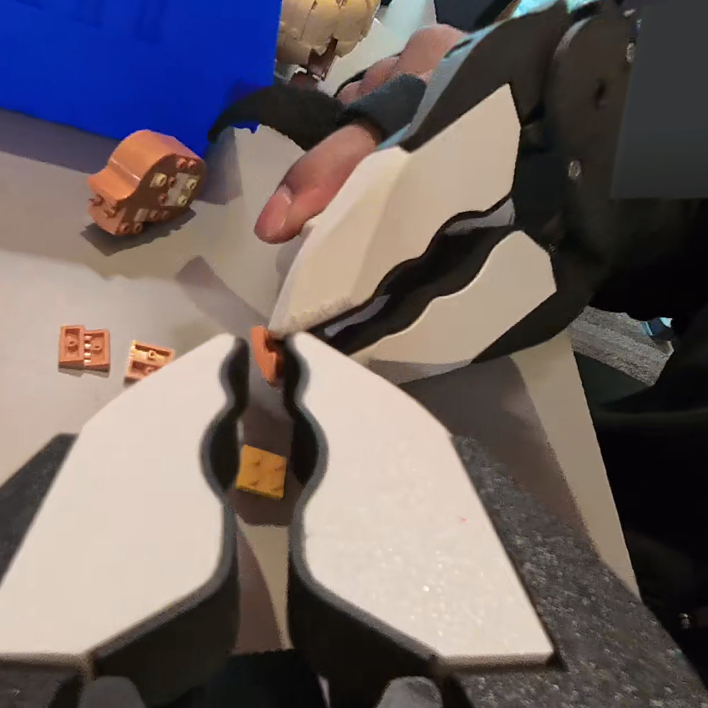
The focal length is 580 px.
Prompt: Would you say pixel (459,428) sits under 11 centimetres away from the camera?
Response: No.

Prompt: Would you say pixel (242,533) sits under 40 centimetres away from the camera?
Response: Yes.

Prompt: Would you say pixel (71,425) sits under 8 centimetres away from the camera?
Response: No.

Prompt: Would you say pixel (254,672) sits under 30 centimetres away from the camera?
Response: Yes.

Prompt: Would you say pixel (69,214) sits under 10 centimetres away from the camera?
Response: No.

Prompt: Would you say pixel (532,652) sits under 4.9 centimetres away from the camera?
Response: No.

